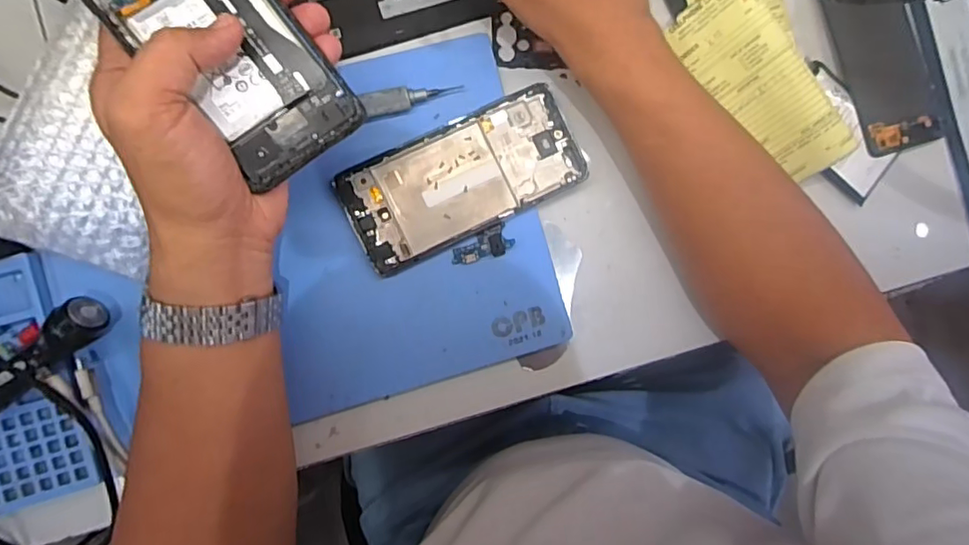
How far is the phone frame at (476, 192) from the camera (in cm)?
38.1
